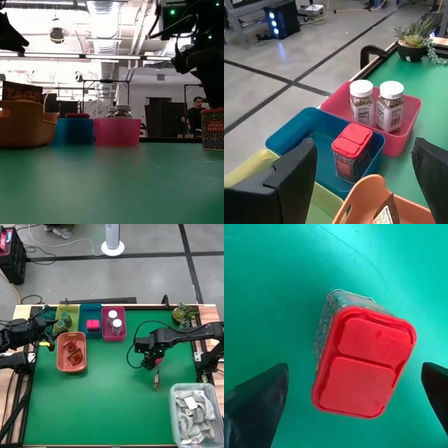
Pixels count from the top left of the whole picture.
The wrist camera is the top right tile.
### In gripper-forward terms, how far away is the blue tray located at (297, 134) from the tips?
About 278 mm.

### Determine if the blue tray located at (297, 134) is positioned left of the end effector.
Yes.

